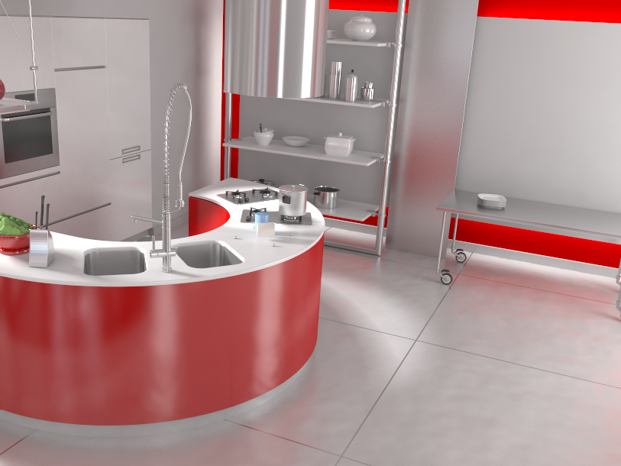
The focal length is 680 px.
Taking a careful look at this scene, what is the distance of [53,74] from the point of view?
16.6 feet

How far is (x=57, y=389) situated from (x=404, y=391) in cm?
199

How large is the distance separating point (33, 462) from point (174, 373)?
0.79 metres

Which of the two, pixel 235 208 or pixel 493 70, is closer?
pixel 235 208

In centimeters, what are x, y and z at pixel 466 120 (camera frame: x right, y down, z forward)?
(140, -101, 614)

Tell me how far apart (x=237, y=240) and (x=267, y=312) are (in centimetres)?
50

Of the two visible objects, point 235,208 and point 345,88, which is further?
point 345,88

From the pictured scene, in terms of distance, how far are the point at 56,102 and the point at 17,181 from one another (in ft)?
2.26

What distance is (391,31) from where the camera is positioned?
6.19 m

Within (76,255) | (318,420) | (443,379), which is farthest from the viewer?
(443,379)

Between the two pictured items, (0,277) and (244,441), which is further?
(244,441)

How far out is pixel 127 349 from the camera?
331 cm

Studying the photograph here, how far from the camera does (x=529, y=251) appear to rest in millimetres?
6518

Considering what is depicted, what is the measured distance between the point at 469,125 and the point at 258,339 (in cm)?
338

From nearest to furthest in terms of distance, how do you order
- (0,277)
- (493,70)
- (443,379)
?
(0,277)
(443,379)
(493,70)

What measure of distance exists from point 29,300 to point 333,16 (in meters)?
4.22

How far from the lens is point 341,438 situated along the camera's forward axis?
3615 mm

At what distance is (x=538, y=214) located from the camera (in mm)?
5609

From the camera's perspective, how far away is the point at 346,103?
19.4ft

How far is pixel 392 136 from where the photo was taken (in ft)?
20.0

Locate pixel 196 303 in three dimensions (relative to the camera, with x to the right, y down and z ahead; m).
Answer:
(-0.57, 0.35, 3.36)

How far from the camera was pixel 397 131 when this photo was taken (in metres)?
6.34

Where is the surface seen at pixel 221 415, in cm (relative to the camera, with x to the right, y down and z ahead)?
(-49, 100, 369)
